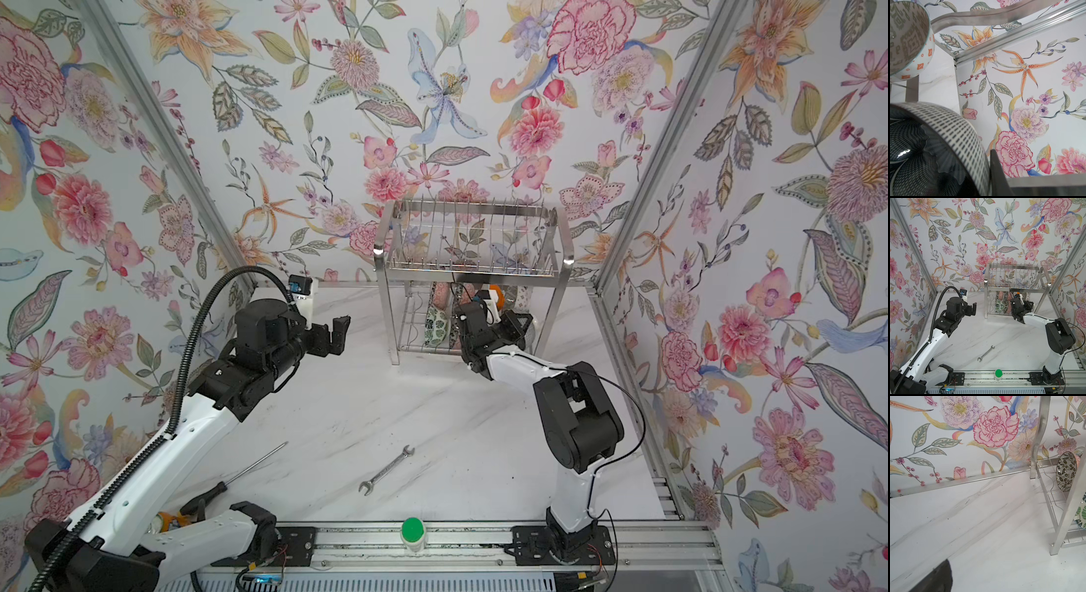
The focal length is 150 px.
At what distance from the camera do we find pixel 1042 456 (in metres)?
0.566

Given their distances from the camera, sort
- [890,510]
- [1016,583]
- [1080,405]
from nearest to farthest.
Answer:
[1016,583]
[1080,405]
[890,510]

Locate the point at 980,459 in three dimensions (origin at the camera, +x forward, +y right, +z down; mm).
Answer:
(563, -23, -122)

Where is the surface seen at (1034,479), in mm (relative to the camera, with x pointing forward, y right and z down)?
(523, 174, -52)

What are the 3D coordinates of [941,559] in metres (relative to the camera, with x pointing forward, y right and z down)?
(0.428, -0.113, 0.157)

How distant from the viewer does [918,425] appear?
0.473 metres

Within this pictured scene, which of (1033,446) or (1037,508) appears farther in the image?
(1037,508)

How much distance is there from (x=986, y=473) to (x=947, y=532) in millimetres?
252

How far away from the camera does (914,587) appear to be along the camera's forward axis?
85 mm

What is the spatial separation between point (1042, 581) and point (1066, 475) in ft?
1.022

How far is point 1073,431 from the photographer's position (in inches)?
19.80

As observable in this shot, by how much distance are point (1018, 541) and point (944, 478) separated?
1.205 ft

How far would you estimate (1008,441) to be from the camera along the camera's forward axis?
1.709 ft

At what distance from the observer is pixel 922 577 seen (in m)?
0.414

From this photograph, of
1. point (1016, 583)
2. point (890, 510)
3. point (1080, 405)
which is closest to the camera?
point (1016, 583)

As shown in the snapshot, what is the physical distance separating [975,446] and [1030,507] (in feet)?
0.899

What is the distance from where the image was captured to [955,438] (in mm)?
504

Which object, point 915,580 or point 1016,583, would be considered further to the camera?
point 915,580

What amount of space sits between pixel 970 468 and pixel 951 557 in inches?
11.72

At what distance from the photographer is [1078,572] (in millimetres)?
326

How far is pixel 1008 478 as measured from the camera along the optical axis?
0.549 m

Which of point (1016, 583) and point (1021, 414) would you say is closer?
point (1016, 583)

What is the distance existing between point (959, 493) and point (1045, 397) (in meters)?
0.393
